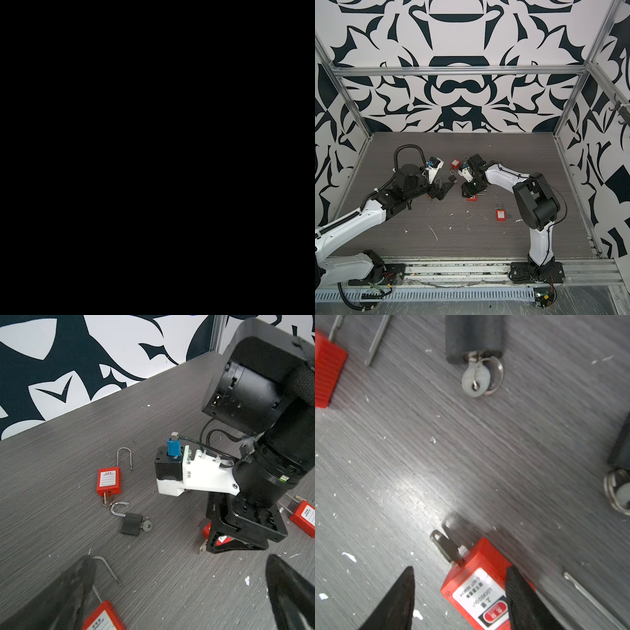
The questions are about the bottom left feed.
Question: Depth estimate for the spot at pixel [267, 350], please.
Answer: 0.103 metres

Question: Which is nearest the camera out of the spot at pixel [69, 528] and the spare lock at [101, 617]?
Answer: the spare lock at [101, 617]

Question: What depth does the camera see the spot at pixel [145, 619] at?
Answer: 0.242 metres

Question: The spot at pixel [293, 486] or the spot at pixel [126, 328], which one's closer?
Answer: the spot at pixel [293, 486]

Question: Of the two, the spot at pixel [143, 484] and the spot at pixel [86, 564], which one is farther back?
Answer: the spot at pixel [143, 484]

